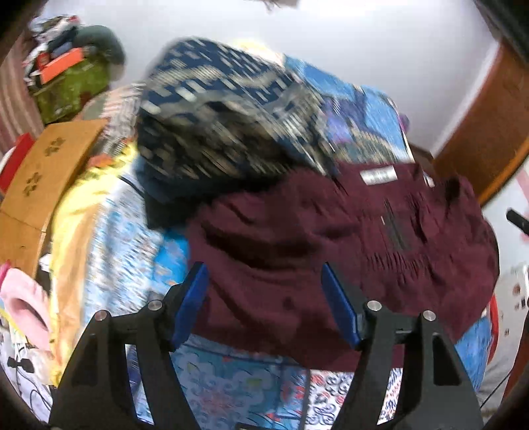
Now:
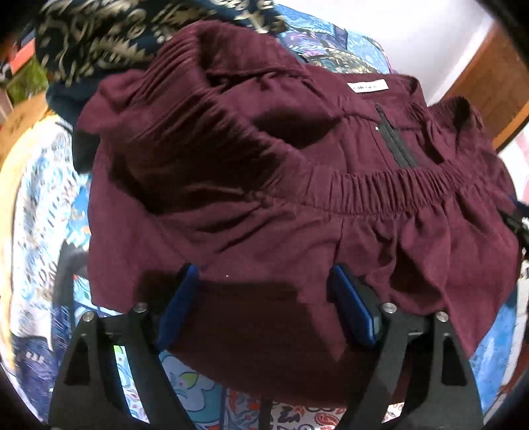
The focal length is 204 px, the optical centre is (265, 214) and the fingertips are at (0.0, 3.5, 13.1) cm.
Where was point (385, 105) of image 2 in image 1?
[391, 196]
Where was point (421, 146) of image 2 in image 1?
[413, 227]
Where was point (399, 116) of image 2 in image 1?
[401, 204]
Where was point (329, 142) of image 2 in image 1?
[351, 235]
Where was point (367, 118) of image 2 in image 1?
[377, 214]
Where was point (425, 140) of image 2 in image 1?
[417, 223]
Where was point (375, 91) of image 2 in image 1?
[386, 182]
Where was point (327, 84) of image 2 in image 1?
[352, 187]
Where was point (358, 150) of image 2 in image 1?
[368, 241]
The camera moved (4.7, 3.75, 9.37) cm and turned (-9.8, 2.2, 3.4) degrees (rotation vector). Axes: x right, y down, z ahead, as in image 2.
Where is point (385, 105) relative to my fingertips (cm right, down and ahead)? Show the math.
Match in image 1: (391, 196)
Lens distortion: too large to triangulate
Depth ≈ 19.6 cm
Right of the camera ≈ 15.0 cm
Down from the camera ≈ -13.6 cm
From the fingertips = (right, down, depth) - fingertips = (15.0, -13.6, 19.6) - (0.0, 3.5, 13.1) = (15.0, -17.1, 6.5) cm
Would closing now pinch that exact spot? no
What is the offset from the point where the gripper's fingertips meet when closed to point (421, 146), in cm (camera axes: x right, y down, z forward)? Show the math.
Match in image 1: (413, 227)
Lens distortion: too large to triangulate
Depth ≈ 16.0 cm
Right of the camera ≈ 16.5 cm
Down from the camera ≈ -7.2 cm
From the fingertips = (right, down, depth) - fingertips = (16.5, -7.2, 16.0) - (0.0, 3.5, 13.1) = (16.5, -10.7, 2.9) cm
Would closing now pinch that exact spot? no
